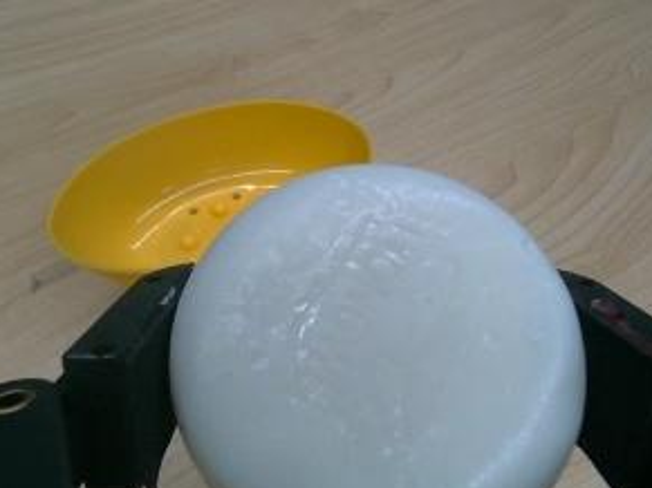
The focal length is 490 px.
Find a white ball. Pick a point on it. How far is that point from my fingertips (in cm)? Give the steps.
Where the fingertips would meet: pixel (355, 301), depth ≈ 11.4 cm
White ball: pixel (377, 352), depth ≈ 7.0 cm
Ahead = object depth - fingertip depth = 7.0 - 11.4 = -4.4 cm
Right of the fingertips ≈ 0.0 cm
Down from the fingertips ≈ 0.5 cm
Total distance = √(ahead² + right² + down²) = √((-4.4)² + 0.0² + 0.5²) = 4.4 cm
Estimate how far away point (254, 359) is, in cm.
7.1
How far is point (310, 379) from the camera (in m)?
0.07
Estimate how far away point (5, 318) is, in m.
0.21
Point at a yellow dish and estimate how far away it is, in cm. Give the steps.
Position in the image: (151, 200)
Edge pixels: (65, 254), (317, 107)
Apparent span = √((317 - 65)² + (254 - 107)²) = 292 px
True span ≈ 11.7 cm
Depth = focal length · true span / apparent span = 490 · 11.7 / 292 = 19.6 cm
